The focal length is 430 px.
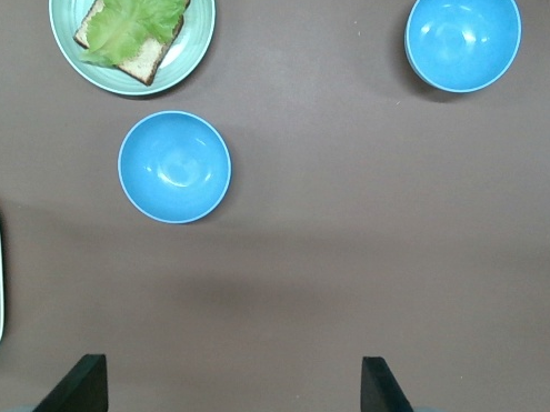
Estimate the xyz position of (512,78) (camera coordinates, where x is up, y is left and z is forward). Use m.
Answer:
(0.166, -0.308, 0.562)

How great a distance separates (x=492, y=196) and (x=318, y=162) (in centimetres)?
24.0

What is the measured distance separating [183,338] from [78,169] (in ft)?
0.889

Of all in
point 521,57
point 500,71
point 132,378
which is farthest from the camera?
point 132,378

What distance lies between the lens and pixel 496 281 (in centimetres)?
60.1

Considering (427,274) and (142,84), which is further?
(427,274)

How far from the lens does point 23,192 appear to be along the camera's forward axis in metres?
0.562

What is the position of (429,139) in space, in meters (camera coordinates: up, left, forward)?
(0.088, -0.203, 0.570)

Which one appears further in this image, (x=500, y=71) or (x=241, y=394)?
(x=241, y=394)

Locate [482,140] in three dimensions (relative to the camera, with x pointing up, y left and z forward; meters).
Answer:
(0.087, -0.274, 0.573)

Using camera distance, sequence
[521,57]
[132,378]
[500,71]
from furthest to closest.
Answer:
1. [132,378]
2. [521,57]
3. [500,71]

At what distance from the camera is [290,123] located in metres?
0.562

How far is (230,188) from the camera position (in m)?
0.571

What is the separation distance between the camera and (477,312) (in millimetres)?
607

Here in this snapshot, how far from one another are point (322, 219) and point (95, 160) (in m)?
0.312

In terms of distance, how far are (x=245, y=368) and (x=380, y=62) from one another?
453 millimetres

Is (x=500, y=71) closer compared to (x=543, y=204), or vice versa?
(x=500, y=71)

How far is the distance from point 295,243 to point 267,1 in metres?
0.314

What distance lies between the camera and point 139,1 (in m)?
0.504

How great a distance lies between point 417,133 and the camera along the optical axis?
22.38 inches

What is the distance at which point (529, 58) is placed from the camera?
1.835 feet

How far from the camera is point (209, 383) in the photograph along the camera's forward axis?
0.610 m

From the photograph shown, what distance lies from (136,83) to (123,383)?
0.415 meters
